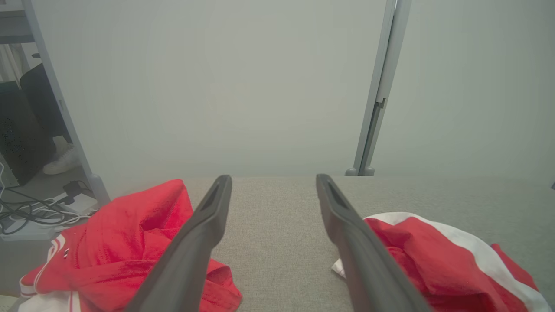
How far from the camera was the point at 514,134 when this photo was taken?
2.598 ft

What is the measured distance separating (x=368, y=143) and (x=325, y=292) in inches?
25.87

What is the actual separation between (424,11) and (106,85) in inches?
38.02

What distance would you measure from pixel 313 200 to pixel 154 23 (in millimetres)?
621

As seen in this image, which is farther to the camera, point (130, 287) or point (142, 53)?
point (142, 53)

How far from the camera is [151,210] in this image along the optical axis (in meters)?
0.267

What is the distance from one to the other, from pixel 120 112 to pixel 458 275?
852 mm

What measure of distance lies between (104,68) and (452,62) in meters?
1.073

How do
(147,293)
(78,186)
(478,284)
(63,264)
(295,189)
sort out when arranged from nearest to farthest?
(147,293) → (478,284) → (63,264) → (295,189) → (78,186)

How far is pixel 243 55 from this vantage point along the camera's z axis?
24.27 inches

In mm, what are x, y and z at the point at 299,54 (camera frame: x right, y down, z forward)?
(67, -334, 628)

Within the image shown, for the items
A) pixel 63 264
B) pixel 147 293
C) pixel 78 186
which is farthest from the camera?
pixel 78 186

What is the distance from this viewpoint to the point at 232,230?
1.102ft

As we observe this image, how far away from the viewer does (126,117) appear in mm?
664

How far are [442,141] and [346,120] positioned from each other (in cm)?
40.2

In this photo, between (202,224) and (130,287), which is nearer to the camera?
(202,224)

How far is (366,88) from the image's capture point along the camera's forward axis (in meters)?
0.690

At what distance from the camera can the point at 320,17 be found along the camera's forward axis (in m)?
0.590

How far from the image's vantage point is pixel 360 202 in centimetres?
40.8

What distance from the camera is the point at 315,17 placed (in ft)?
1.928

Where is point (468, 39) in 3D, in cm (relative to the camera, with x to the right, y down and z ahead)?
(60.4, -40.4, 63.6)

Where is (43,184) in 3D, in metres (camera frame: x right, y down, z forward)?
(-1.304, 0.098, 1.124)
